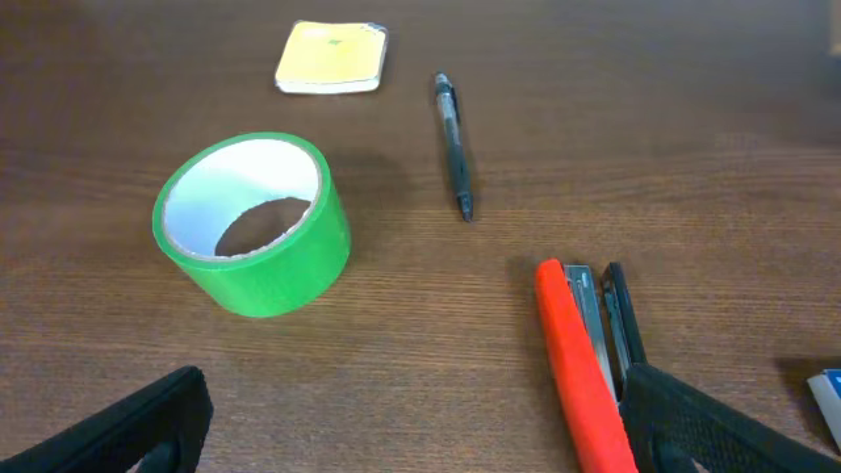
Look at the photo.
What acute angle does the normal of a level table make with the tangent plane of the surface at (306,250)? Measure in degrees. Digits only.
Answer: 2
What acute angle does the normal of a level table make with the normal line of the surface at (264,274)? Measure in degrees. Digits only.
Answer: 89
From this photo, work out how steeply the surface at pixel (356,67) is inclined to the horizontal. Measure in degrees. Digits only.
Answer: 1
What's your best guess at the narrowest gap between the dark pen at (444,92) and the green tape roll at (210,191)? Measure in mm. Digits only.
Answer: 65
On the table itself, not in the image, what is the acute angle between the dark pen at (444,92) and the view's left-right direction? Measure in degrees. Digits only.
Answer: 85
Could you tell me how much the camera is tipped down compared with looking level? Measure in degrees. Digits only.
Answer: 55
